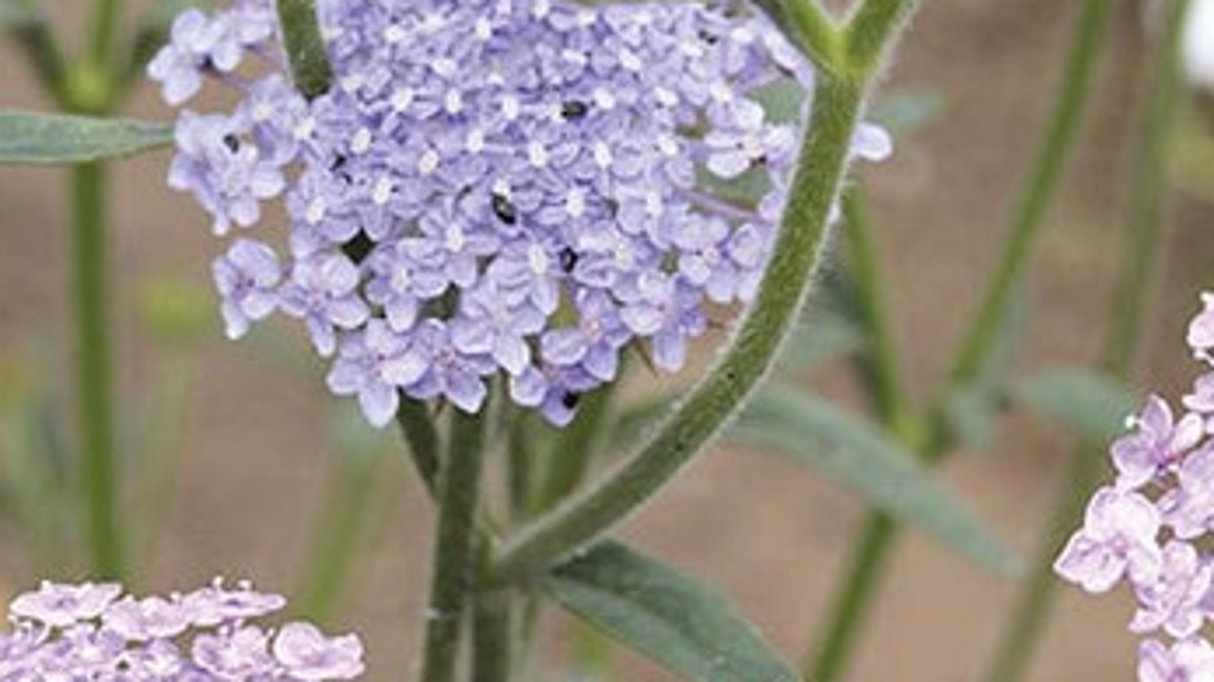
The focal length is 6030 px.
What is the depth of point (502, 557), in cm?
44.2
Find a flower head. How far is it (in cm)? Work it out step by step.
Position in the image: (488, 155)
Edge pixels: (180, 148), (879, 148)
Apparent size = 879 − 180 = 699 px
Actual size ≈ 4.8 cm
Distance = focal length × actual size ÷ apparent size = 6030 × 4.8 ÷ 699 = 41.4 cm
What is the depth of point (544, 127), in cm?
41.2
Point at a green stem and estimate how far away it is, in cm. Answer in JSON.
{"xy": [1117, 330], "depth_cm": 58.6}
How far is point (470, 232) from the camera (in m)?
0.41
